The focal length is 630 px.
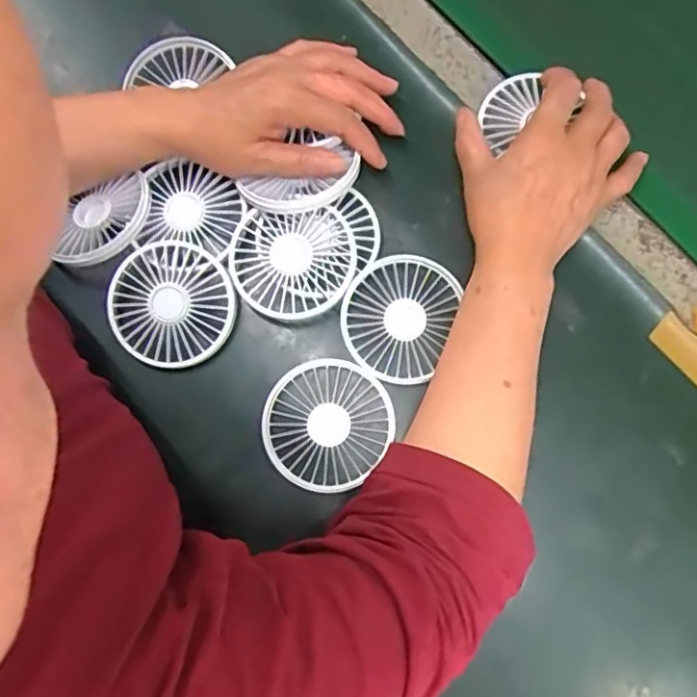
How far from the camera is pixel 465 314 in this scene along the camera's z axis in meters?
0.412

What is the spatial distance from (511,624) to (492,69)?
400mm

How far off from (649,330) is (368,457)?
0.213 metres

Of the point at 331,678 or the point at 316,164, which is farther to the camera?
the point at 316,164

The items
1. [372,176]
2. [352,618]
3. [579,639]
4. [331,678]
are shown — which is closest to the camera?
[331,678]

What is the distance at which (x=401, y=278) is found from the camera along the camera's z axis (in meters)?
0.457

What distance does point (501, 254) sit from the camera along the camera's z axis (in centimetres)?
41.1

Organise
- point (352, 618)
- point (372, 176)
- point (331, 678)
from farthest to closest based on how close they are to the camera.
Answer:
point (372, 176), point (352, 618), point (331, 678)

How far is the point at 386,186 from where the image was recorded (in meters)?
0.472

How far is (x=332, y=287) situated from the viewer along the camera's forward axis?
0.448 m

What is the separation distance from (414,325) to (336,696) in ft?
0.830

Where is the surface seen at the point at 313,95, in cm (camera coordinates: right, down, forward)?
(-2.4, -16.9, 42.5)

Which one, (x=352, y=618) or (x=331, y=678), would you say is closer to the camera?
(x=331, y=678)

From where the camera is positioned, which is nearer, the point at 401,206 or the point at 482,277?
the point at 482,277

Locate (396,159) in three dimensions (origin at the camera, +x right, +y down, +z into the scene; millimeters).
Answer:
(36, -141, 475)

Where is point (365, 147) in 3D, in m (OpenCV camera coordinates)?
(0.012, -0.140, 0.444)

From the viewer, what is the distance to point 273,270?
45.4 cm

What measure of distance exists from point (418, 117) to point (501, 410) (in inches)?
8.96

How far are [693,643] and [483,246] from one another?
0.287m

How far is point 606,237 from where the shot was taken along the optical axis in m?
0.461

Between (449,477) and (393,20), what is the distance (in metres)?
0.355

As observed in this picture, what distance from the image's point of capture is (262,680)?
0.226m

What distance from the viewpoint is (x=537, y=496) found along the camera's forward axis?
17.05 inches
